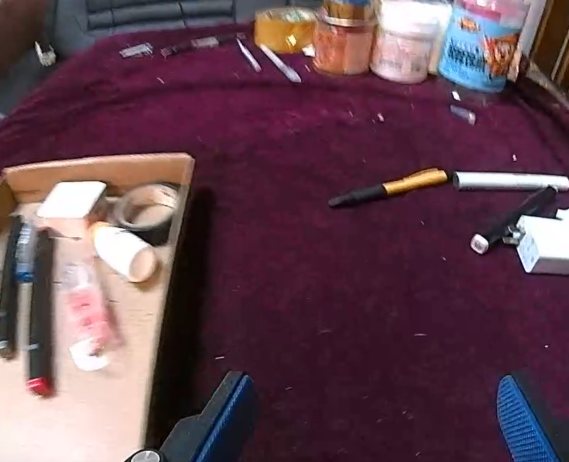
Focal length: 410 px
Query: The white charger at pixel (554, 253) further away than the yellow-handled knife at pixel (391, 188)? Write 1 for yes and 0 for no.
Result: 0
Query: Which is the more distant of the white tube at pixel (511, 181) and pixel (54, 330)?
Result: the white tube at pixel (511, 181)
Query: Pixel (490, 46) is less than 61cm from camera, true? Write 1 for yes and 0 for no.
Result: 1
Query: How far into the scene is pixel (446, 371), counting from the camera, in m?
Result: 0.227m
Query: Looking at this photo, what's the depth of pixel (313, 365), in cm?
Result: 23.4cm
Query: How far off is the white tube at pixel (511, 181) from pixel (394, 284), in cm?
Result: 18.6cm
